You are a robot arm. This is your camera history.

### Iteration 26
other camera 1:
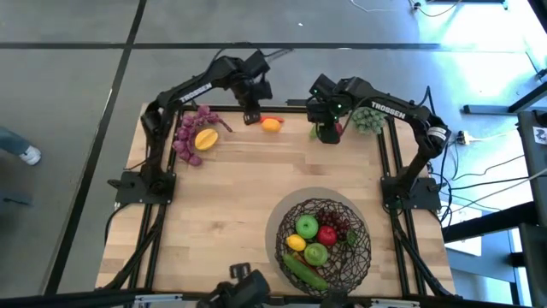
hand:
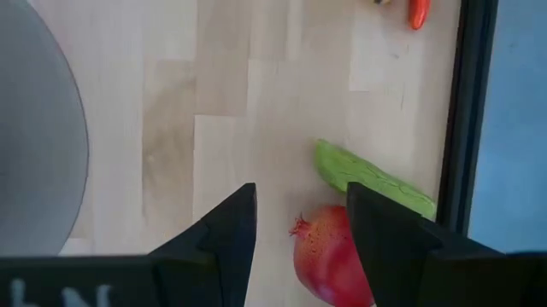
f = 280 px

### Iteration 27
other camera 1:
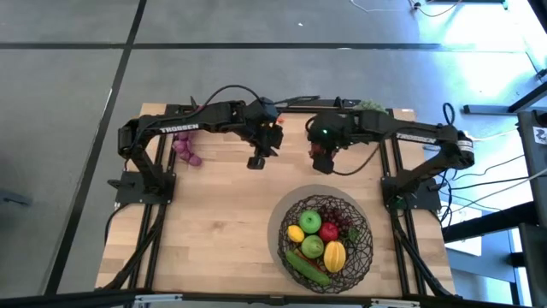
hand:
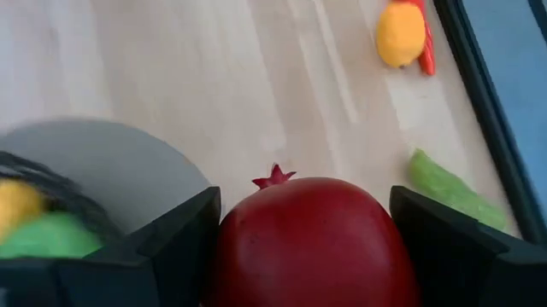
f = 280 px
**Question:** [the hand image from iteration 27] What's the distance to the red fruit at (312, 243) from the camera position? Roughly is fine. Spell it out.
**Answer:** seventy-four millimetres

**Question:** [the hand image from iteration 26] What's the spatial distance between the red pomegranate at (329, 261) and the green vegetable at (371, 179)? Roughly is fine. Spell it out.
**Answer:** seventy-seven millimetres

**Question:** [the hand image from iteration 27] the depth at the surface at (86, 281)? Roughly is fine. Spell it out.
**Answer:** forty millimetres

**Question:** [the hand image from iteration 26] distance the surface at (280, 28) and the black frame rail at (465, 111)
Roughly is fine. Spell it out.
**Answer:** one hundred eighty-six millimetres

